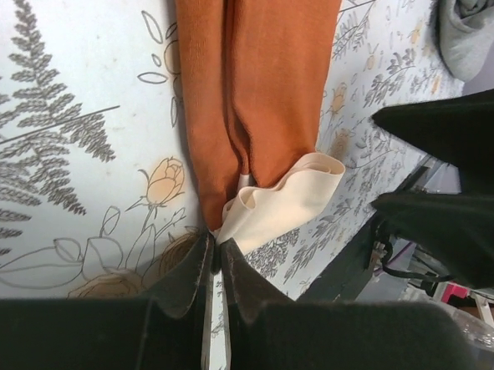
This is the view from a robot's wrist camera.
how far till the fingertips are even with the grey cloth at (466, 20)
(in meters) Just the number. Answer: 0.222
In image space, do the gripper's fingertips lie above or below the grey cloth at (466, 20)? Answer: below
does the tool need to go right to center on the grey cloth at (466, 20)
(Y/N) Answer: Y
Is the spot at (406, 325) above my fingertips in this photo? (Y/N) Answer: N
